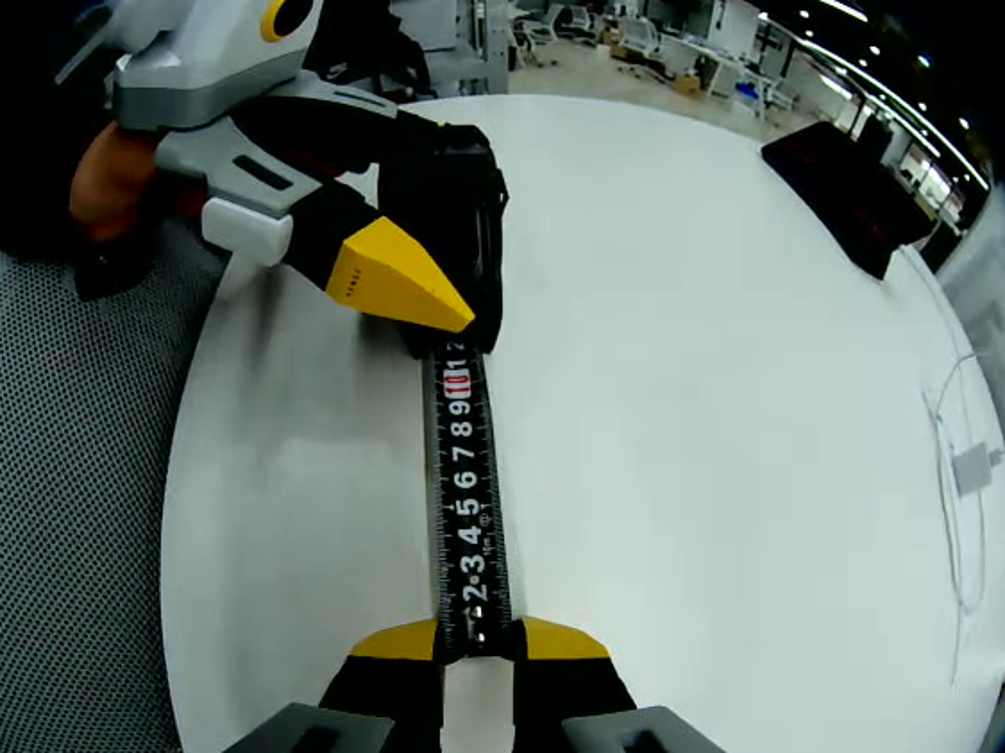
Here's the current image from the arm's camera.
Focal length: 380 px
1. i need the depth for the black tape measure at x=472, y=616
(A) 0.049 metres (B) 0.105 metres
B
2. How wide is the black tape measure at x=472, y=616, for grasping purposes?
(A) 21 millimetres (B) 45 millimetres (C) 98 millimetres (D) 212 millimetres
A
